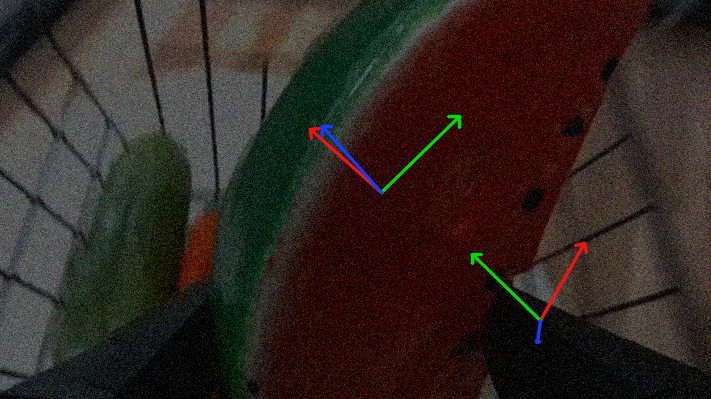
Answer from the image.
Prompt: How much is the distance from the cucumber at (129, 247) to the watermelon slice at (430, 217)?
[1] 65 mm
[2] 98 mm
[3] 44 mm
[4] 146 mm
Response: 4

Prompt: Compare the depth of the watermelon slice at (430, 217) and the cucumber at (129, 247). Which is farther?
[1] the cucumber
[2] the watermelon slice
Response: 1

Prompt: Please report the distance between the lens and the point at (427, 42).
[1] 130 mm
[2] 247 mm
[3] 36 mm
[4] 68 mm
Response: 4

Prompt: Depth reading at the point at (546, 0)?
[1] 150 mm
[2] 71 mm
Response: 2

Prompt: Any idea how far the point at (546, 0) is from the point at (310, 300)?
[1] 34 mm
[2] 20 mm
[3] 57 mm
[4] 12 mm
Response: 3

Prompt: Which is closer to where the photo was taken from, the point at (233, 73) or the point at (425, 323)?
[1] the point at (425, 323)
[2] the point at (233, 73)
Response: 1

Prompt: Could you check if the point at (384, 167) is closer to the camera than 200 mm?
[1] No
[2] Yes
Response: 2

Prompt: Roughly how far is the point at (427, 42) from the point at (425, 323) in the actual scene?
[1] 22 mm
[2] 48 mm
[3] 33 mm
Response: 2

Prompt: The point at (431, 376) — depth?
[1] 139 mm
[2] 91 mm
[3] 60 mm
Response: 2

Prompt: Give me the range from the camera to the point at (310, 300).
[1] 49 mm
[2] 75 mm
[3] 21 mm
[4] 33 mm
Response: 2

